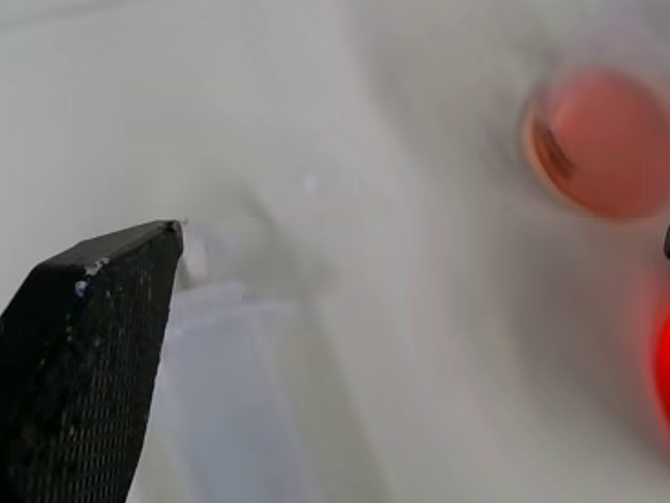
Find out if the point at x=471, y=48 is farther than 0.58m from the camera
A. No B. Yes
A. No
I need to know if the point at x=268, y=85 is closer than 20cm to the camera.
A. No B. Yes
A. No
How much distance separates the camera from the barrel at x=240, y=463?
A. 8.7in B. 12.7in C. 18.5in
A. 8.7in
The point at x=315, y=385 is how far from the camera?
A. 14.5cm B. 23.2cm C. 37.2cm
B. 23.2cm
